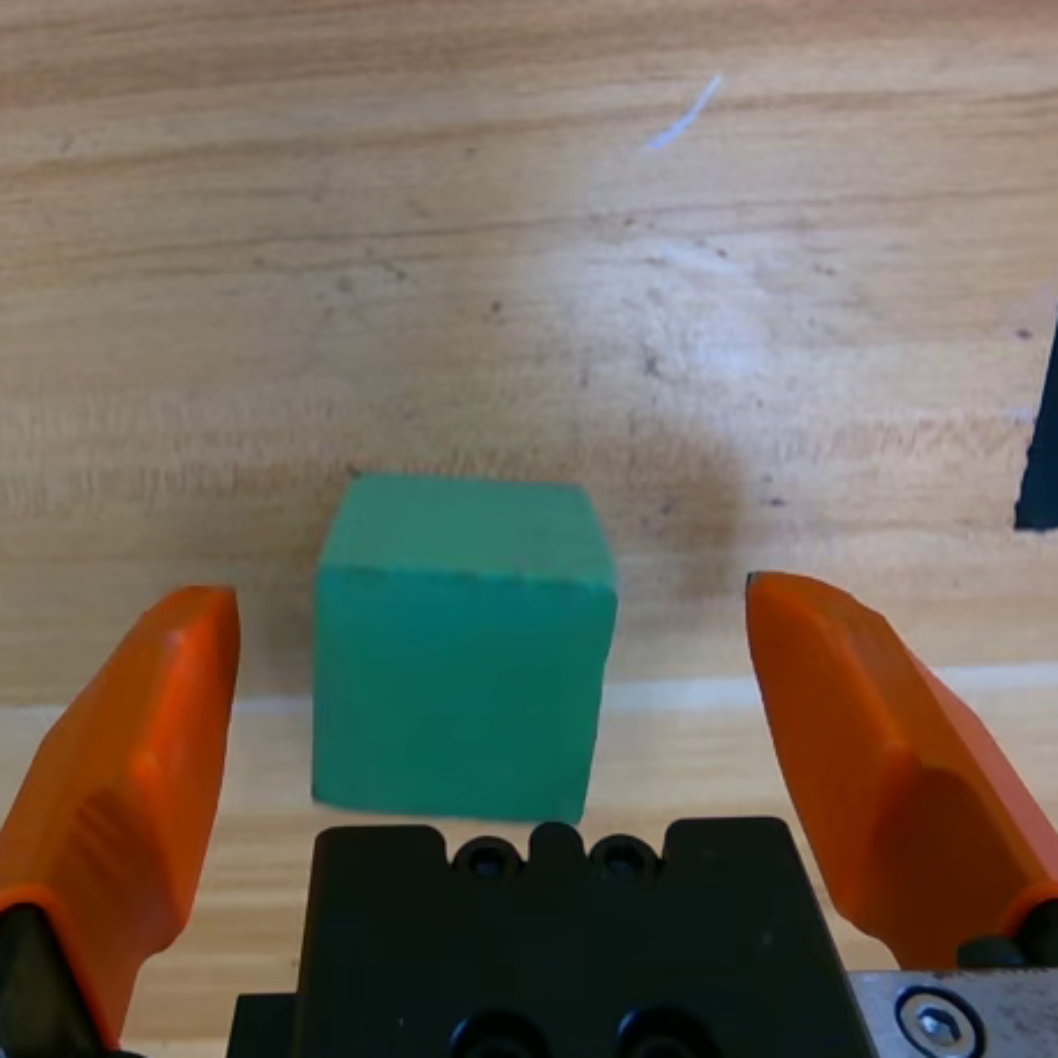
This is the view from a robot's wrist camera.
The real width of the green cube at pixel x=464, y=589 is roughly 1.5 inches.
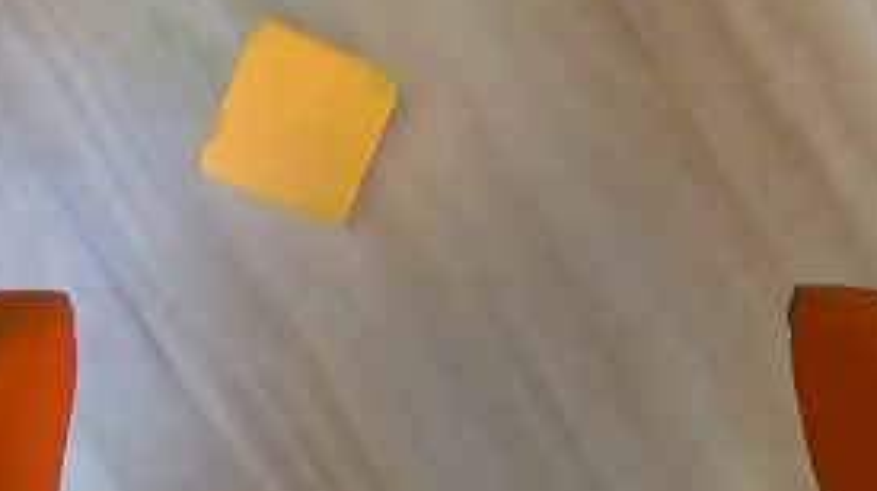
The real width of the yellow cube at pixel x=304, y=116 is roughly 1.6 inches.
